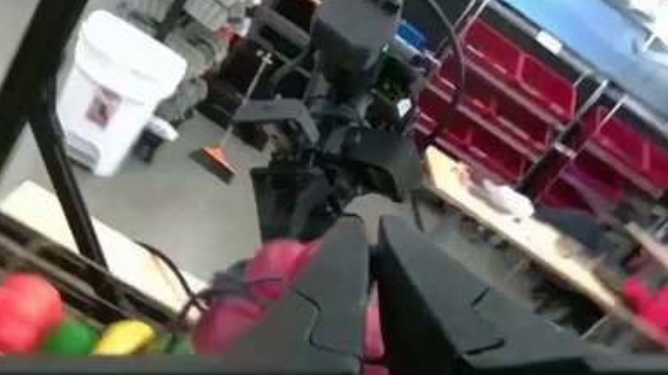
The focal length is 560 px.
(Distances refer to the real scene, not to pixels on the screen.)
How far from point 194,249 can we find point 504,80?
114.60 inches

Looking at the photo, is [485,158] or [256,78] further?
[485,158]

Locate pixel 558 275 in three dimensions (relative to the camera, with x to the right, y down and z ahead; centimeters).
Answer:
(102.8, 40.1, 265.4)

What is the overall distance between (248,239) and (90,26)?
1216 millimetres

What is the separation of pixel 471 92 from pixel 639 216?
1.64m

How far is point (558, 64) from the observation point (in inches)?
176.20

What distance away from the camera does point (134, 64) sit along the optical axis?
212.5 centimetres

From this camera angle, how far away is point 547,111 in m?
4.43

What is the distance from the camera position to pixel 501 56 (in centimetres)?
434.0

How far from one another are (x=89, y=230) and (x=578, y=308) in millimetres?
3122

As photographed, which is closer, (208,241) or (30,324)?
(30,324)

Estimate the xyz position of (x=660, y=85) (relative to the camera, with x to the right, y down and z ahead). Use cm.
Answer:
(274.6, -86.7, 475.1)

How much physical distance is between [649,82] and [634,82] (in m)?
0.14

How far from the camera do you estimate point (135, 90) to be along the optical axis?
2.19 meters

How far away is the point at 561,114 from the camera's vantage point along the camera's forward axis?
4447 millimetres

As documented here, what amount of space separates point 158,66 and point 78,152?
1.753ft

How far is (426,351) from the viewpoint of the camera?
72 mm

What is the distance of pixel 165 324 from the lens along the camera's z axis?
30.10 inches

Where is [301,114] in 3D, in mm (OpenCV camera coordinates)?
(-22, -49, 374)

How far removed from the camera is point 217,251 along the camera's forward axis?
254.0 centimetres

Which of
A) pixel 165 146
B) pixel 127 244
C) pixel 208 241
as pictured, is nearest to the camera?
pixel 127 244

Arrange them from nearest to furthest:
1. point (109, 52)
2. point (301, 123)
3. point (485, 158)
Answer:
point (301, 123) → point (109, 52) → point (485, 158)

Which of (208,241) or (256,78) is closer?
(208,241)
